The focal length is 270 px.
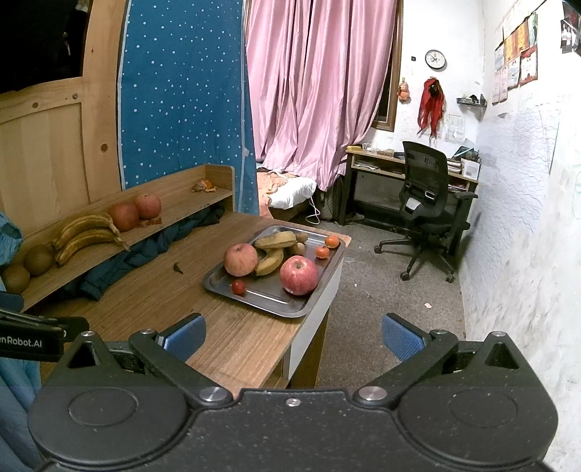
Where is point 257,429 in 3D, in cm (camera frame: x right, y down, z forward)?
(-0.7, 3.5, 4.5)

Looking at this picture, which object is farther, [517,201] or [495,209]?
[495,209]

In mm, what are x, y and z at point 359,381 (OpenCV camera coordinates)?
(297, 588, 1089)

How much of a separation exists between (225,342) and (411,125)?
2577 millimetres

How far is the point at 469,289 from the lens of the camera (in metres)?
1.526

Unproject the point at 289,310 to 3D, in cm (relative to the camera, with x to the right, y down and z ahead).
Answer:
(-0.6, 9.9, 43.8)

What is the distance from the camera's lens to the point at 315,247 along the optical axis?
2.082 ft

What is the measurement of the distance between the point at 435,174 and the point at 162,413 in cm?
185.7

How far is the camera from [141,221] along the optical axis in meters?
0.549

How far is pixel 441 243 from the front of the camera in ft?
7.128

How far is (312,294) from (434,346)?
403 mm

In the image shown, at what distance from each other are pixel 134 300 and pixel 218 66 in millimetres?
655

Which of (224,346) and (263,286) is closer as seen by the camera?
(224,346)

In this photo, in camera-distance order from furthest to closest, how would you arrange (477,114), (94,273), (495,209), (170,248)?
(477,114), (495,209), (170,248), (94,273)

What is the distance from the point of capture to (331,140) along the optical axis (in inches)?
91.26

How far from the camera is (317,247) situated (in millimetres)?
635

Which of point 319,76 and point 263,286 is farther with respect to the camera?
point 319,76

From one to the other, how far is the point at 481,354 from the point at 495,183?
1904 mm

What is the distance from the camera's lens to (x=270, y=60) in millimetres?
2334

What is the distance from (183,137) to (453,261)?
2.238 metres

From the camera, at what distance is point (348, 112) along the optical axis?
2.253m

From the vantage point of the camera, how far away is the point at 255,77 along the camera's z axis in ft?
8.069

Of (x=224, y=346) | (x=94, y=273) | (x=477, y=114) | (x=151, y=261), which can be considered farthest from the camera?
(x=477, y=114)
